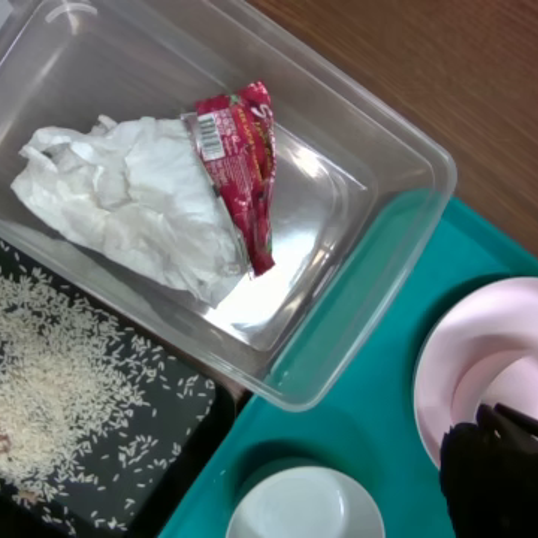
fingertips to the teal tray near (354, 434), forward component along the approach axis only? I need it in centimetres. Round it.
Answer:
Along the gripper's pointing direction, the teal tray near (354, 434) lies ahead of the fingertips by 23 cm.
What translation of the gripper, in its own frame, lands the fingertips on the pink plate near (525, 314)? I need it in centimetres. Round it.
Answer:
In the gripper's frame, the offset from the fingertips to the pink plate near (525, 314) is 26 cm right, 14 cm down and 27 cm forward.
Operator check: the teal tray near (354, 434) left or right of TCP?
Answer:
With the gripper as reference, the teal tray near (354, 434) sits to the right.
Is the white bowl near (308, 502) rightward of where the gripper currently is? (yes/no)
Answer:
yes
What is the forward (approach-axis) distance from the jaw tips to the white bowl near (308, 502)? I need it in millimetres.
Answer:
The white bowl near (308, 502) lies ahead of the gripper tips, along the gripper axis, by 202 mm.
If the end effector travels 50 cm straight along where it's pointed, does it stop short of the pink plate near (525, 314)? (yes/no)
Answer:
no
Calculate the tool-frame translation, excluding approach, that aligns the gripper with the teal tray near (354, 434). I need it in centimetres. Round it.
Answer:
To line the gripper up with the teal tray near (354, 434) in its own frame, it should move 12 cm right and 23 cm down.
